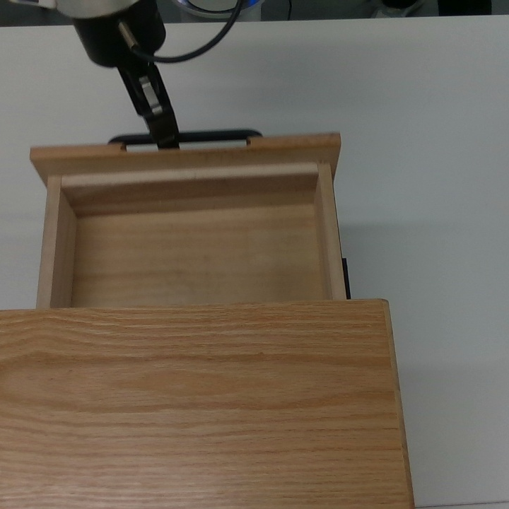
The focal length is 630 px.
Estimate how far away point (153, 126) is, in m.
0.592
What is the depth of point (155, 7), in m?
0.550
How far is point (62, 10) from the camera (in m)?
0.516
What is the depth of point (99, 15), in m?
0.522
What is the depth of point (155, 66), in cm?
59.0
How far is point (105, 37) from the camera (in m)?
0.533
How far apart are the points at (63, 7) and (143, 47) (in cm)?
7.1
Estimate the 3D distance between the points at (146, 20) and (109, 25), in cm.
3.4
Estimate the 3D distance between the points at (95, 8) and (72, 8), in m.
0.019
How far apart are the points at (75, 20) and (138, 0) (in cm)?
5.7
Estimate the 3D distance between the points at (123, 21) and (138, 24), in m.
0.013
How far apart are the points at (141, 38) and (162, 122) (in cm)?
8.1
